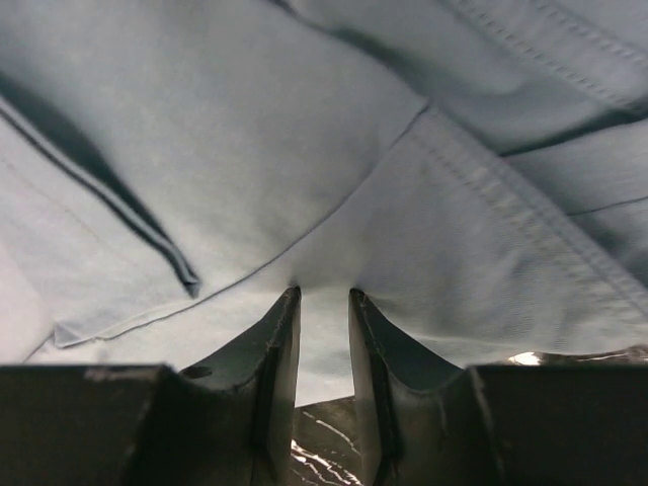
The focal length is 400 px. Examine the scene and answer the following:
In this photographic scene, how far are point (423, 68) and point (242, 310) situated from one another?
0.118 metres

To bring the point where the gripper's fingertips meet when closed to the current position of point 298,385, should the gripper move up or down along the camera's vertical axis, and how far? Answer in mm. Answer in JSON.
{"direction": "down", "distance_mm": 48}

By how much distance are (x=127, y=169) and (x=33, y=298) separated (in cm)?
13.5

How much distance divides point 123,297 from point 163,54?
11.0 cm

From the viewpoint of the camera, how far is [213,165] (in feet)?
0.409

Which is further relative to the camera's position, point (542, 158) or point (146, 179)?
point (146, 179)

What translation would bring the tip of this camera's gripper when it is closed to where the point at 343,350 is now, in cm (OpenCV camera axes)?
(0.8, 2.5, 2.1)

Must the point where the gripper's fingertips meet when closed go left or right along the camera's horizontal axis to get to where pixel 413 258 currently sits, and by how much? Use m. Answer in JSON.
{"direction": "right", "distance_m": 0.029}

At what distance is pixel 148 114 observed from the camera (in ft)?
0.389

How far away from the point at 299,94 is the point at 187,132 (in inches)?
1.50

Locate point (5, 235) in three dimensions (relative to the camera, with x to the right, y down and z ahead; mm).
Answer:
(-126, -5, 153)

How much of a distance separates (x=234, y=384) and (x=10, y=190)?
12.6cm

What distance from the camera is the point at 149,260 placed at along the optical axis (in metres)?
0.151

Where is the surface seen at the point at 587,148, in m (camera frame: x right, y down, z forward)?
(0.063, -0.024, 0.096)

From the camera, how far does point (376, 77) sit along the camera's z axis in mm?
97

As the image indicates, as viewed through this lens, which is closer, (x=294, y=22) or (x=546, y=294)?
(x=294, y=22)

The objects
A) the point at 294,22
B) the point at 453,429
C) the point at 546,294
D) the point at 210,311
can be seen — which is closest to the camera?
the point at 453,429

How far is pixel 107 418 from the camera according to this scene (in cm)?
3.1

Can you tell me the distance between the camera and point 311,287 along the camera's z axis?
0.148m

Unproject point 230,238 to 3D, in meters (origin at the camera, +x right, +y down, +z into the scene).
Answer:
(-0.035, -0.003, 0.140)

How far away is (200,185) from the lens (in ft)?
0.428

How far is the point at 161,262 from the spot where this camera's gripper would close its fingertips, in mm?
63

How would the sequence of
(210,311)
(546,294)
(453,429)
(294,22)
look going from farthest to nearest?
(210,311)
(546,294)
(294,22)
(453,429)

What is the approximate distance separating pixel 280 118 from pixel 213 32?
0.027 metres

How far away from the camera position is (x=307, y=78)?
0.333 feet

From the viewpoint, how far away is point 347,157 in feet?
0.370

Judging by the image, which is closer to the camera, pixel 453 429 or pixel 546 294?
pixel 453 429
